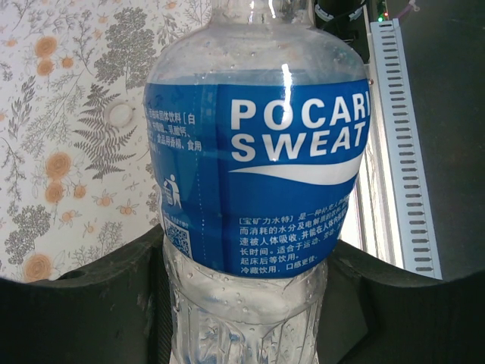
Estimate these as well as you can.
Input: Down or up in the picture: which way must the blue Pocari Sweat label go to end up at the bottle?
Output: up
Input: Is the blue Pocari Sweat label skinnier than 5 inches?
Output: yep
